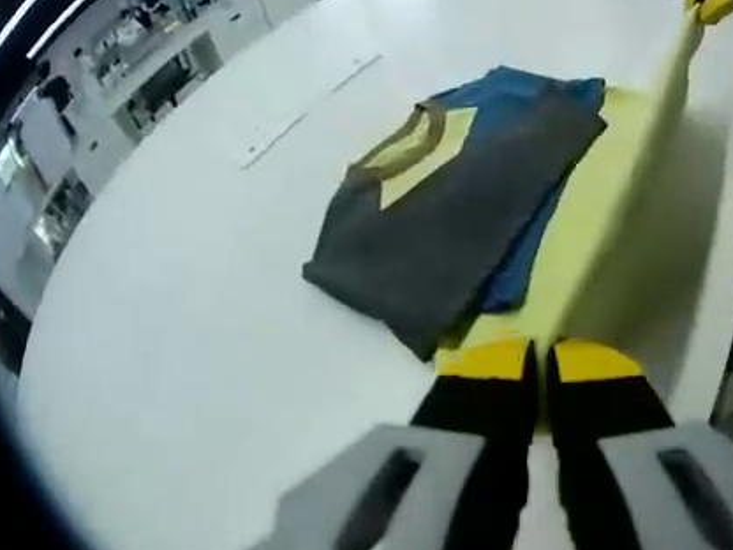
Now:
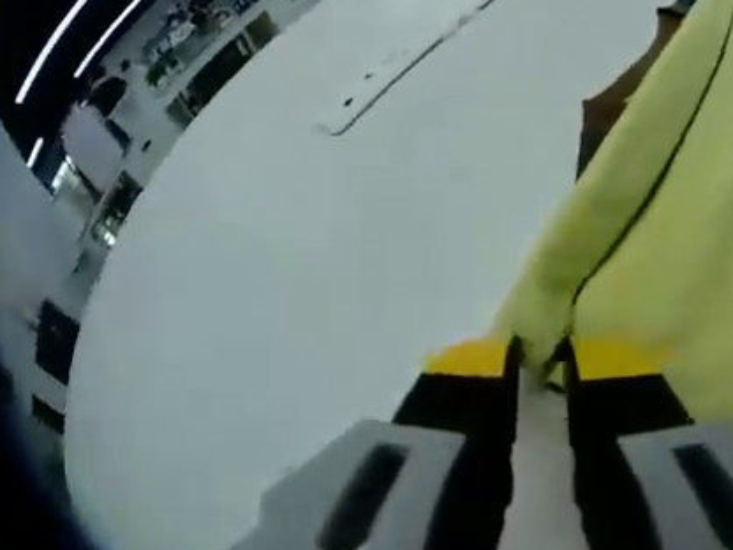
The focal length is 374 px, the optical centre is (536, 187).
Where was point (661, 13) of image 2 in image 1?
[415, 107]
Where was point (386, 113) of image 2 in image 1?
[268, 160]
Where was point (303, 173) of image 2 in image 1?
[224, 190]
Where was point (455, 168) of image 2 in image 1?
[289, 194]
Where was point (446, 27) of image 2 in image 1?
[310, 104]
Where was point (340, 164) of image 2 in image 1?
[242, 187]
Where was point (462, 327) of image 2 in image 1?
[275, 260]
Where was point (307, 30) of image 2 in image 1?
[235, 77]
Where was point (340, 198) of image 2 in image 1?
[240, 205]
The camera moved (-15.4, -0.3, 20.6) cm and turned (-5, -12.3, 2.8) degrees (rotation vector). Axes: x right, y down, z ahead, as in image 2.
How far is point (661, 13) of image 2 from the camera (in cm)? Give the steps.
Match in image 1: (415, 107)
Lens distortion: too large to triangulate
Depth by eye ≈ 24.7 cm
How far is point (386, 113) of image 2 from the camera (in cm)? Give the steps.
Match in image 1: (268, 160)
Lens distortion: too large to triangulate
Depth by eye ≈ 26.0 cm
